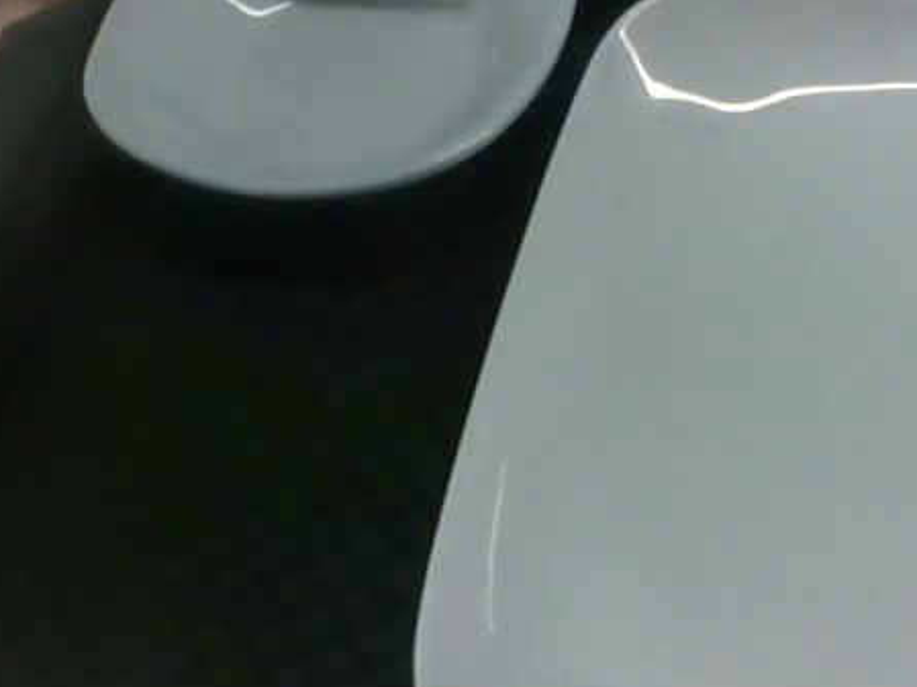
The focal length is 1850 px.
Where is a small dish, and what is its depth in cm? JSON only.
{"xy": [338, 19], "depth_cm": 54.0}
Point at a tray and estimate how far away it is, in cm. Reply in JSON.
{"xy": [66, 557], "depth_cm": 45.1}
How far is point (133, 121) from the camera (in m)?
0.499
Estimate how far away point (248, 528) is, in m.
0.446
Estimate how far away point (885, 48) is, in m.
0.484
